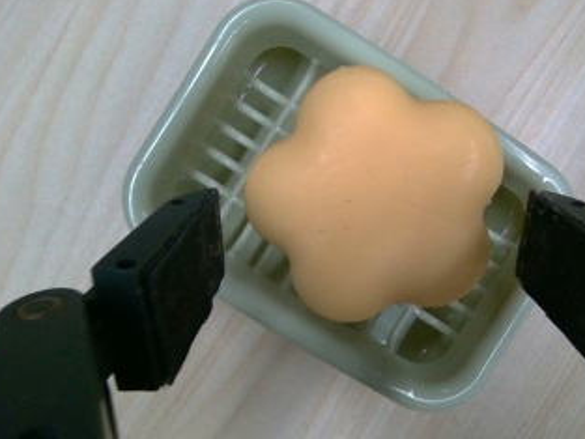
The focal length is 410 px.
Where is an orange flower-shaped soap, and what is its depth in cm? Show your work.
Position in the image: (372, 189)
Edges: (259, 155), (489, 250)
Size in pixels = √((489 - 259)² + (250 - 155)²) = 249 px
Real size ≈ 5.3 cm
Distance from the camera = focal length × real size / size in pixels = 410 × 5.3 / 249 = 8.7 cm
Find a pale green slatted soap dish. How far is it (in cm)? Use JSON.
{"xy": [172, 148], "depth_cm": 11.4}
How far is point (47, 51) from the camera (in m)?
0.141
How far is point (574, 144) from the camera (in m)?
0.152
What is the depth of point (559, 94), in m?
0.151
